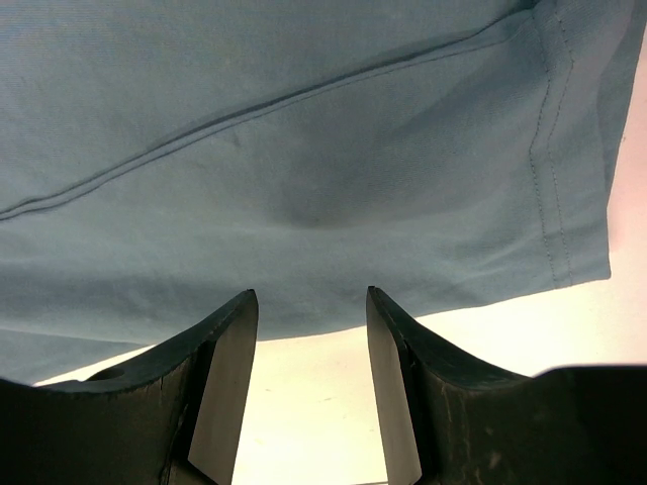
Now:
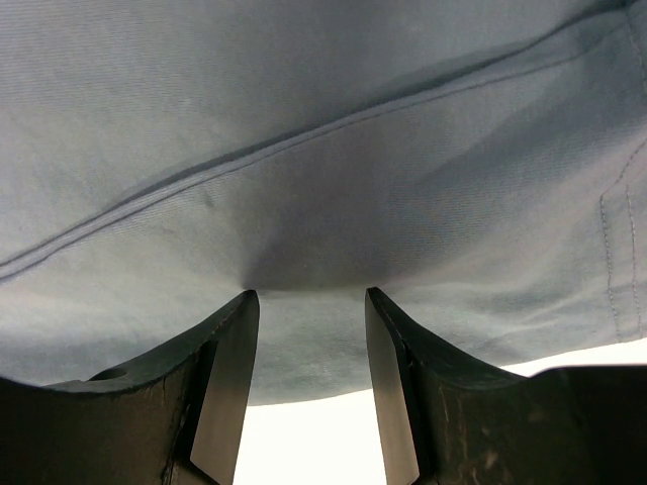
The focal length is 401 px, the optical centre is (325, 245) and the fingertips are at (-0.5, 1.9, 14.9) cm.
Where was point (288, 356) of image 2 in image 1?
[284, 295]
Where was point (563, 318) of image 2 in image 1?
[510, 264]
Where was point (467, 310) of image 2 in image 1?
[434, 257]
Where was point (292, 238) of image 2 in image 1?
[297, 176]
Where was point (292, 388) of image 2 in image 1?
[287, 323]
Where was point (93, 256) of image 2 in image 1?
[136, 186]
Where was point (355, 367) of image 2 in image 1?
[341, 305]
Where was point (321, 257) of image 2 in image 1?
[318, 193]
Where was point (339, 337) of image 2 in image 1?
[328, 280]
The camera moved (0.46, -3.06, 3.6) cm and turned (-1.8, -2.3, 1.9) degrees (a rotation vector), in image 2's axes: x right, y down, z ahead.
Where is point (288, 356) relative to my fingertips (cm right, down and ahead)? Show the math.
Match in image 1: (284, 295)
Lens distortion: small
Corrected for the turn = (284, 295) rotated by (1.8, 2.3, -1.9) degrees = (302, 283)
Disparity in y = 283 - 356 = -73 px
Pixels from centre = 283 - 245 = 38 px
Depth = (focal length · move down - pixels from centre · move ahead) / disparity = (401 · (-3.06) - 38 · 3.6) / (-73) = (-1227.06 - 136.8) / (-73) = -1363.86 / (-73) = 18.7 cm
Right of the camera = (x - centre x) · depth / focal length = (288 - 325) · 18.7 / 401 = -1.7 cm
Down from the camera = (y - centre y) · depth / focal length = (356 - 245) · 18.7 / 401 = 5.2 cm
Offset = (right, down, depth) - fingertips = (-1.7, 5.2, 18.7) - (-0.5, 1.9, 14.9) = (-1.2, 3.3, 3.8) cm
Between the fingers? no
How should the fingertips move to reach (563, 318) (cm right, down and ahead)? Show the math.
Match in image 1: (510, 264)
Lens distortion: small
Corrected for the turn = (510, 264) rotated by (1.8, 2.3, -1.9) degrees = (530, 245)
Disparity in y = 245 - 318 = -73 px
Pixels from centre = 245 - 245 = 0 px
Depth = (focal length · move down - pixels from centre · move ahead) / disparity = (401 · (-3.06) - 0 · 3.6) / (-73) = (-1227.06 - 0) / (-73) = -1227.06 / (-73) = 16.8 cm
Right of the camera = (x - centre x) · depth / focal length = (563 - 325) · 16.8 / 401 = 10.0 cm
Down from the camera = (y - centre y) · depth / focal length = (318 - 245) · 16.8 / 401 = 3.1 cm
Offset = (right, down, depth) - fingertips = (10.0, 3.1, 16.8) - (-0.5, 1.9, 14.9) = (10.5, 1.2, 1.9) cm
Between the fingers? no
